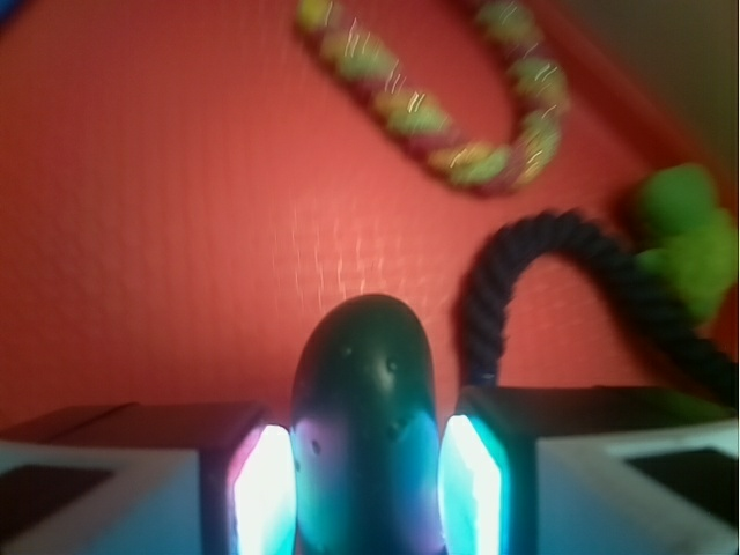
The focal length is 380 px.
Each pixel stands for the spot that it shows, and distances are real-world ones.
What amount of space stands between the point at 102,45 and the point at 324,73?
0.10 m

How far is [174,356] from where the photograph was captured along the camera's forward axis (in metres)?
0.14

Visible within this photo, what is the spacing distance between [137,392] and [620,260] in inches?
8.09

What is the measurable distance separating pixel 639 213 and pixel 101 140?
23.1 cm

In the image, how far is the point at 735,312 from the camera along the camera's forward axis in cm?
17.2

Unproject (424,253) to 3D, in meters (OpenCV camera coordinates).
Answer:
(0.031, -0.012, 0.159)

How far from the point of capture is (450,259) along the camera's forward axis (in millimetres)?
160

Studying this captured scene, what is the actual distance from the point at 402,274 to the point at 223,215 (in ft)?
0.25

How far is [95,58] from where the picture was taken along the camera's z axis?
148 millimetres

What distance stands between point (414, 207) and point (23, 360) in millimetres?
164

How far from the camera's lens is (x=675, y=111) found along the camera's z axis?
0.18 metres

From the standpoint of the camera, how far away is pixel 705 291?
0.493 feet

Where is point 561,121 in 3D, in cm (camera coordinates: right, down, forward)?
(9.3, -7.1, 16.3)

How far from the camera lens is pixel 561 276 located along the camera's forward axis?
0.550ft

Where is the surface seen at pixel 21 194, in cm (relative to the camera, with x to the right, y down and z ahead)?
(-13.0, -3.5, 13.9)

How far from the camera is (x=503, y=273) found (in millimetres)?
149

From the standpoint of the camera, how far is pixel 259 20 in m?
0.16

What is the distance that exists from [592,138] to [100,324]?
23.2 centimetres
